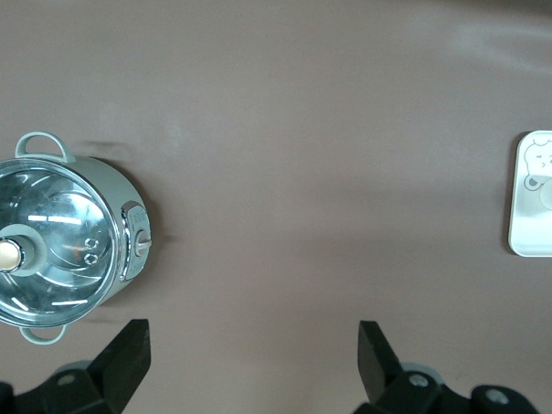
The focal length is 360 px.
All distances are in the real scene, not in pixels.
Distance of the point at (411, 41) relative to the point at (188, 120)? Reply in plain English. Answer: About 0.398 m apart.
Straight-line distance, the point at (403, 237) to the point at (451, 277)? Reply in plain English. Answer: They're about 0.117 m apart.
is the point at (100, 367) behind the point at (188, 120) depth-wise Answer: no
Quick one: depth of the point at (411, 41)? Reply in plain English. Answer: It's about 0.589 m away.
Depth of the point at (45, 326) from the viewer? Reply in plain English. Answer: 0.502 m from the camera.
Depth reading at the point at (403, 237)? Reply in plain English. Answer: It's roughly 0.628 m from the lens.
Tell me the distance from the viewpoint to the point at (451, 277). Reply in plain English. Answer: The point at (451, 277) sits about 0.638 m away.
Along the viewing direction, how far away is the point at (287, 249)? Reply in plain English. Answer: Looks like 0.629 m.
